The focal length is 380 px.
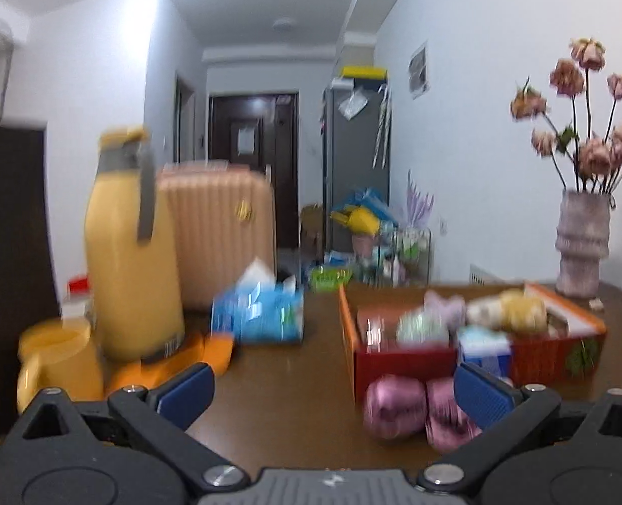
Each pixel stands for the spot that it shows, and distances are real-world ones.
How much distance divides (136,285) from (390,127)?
302.0 centimetres

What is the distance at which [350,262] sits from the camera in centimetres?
306.4

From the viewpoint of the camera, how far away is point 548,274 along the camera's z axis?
111.7cm

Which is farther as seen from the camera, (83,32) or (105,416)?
(83,32)

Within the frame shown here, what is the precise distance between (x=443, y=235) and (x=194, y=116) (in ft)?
10.860

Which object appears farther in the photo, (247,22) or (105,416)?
(247,22)

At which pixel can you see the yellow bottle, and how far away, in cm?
(133, 250), 45.7 cm

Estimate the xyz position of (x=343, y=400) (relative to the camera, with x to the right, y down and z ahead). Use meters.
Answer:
(0.034, 0.160, 0.384)

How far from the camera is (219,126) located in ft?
15.373

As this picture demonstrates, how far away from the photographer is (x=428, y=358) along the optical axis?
35.2cm

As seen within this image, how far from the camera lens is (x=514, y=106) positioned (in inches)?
21.51

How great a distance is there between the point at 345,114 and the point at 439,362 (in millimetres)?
3039

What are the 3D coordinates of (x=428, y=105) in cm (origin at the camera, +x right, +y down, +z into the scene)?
(73.6, -95.1, 220.6)

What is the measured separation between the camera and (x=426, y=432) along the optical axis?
1.048 ft

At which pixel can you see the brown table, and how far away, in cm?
[287, 406], 37.7 cm

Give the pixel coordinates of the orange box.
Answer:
(559, 361)

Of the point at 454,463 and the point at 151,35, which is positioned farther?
the point at 151,35

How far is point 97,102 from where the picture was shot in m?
2.462

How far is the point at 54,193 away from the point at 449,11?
10.181 feet

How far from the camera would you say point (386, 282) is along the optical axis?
93.97 inches
